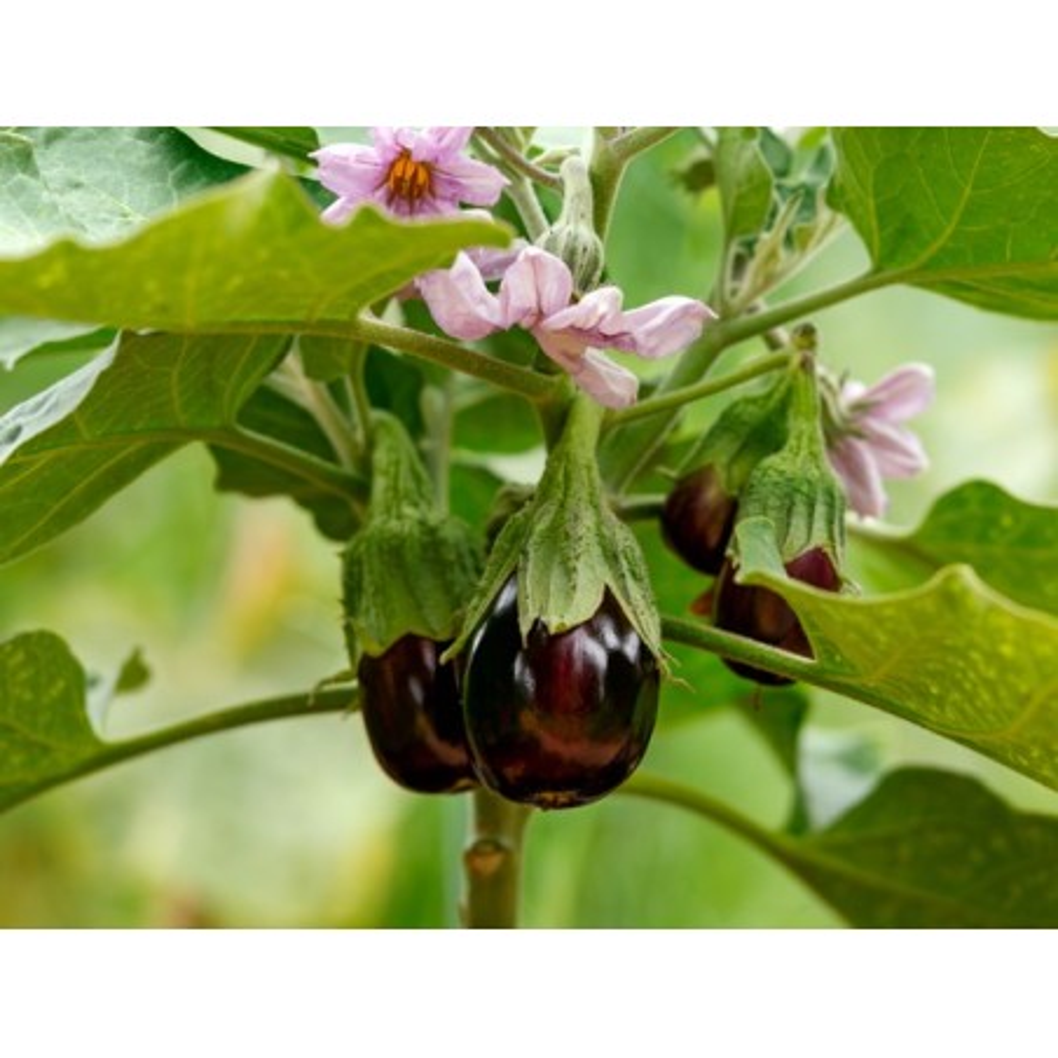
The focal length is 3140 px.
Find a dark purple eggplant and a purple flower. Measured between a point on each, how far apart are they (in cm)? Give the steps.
Dark purple eggplant: at (558, 705), depth ≈ 79.1 cm
Purple flower: at (562, 319), depth ≈ 79.0 cm
Difference across the image ≈ 9.7 cm
Depth difference = 79.1 - 79.0 = 0.1 cm
Straight-line distance = √(difference across the image² + depth difference²) = √(9.7² + 0.1²) = 9.7 cm
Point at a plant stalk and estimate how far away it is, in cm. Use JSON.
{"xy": [492, 862], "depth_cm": 94.2}
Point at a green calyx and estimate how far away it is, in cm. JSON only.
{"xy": [567, 546], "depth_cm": 81.1}
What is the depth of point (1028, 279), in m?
0.910
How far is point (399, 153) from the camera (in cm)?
85.1
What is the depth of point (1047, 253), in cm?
89.2
